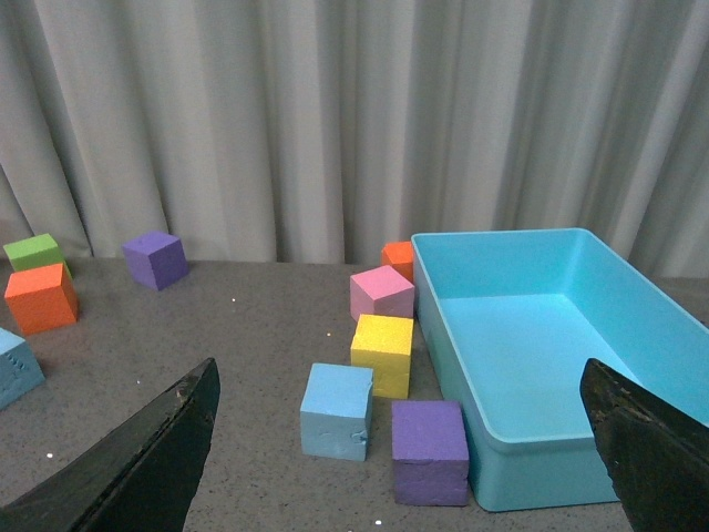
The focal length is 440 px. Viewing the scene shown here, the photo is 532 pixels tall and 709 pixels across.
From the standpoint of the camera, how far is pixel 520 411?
0.442 metres

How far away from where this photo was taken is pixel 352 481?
0.381 metres

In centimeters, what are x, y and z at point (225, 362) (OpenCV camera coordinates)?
(-15.1, 10.6, 51.1)

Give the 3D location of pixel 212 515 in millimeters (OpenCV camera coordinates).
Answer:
(-116, 199, 355)

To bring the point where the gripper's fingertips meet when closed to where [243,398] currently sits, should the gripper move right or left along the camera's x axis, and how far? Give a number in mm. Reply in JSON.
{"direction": "left", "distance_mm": 126}

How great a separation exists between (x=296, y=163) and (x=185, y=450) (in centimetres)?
59.6

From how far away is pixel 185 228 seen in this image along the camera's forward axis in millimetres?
721

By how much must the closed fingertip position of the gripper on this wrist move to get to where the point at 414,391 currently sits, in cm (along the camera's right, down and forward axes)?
(5.6, 10.6, 37.1)

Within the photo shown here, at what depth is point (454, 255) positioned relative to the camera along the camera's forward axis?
23.19 inches

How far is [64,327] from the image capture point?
569mm

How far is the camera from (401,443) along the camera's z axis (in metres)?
0.343

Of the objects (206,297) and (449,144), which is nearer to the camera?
(206,297)

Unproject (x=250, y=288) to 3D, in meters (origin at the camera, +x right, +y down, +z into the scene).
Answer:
(-0.153, 0.025, 0.646)

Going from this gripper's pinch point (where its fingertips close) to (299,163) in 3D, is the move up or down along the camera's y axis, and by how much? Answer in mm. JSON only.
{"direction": "up", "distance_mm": 179}

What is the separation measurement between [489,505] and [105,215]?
645 millimetres

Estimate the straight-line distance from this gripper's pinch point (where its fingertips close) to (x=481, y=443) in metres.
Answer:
0.261

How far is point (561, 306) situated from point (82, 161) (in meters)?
0.719

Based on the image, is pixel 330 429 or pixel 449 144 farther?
pixel 449 144

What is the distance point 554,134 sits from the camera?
0.643 m

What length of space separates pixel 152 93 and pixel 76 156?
15.5cm

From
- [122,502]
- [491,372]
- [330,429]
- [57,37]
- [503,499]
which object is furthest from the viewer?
[57,37]

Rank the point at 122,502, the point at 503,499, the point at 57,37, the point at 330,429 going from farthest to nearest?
the point at 57,37, the point at 330,429, the point at 503,499, the point at 122,502

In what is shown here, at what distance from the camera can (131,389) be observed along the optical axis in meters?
0.475

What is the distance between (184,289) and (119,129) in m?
0.239

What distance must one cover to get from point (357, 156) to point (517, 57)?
0.254m

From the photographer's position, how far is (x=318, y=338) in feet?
1.796

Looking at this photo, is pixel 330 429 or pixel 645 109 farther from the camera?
pixel 645 109
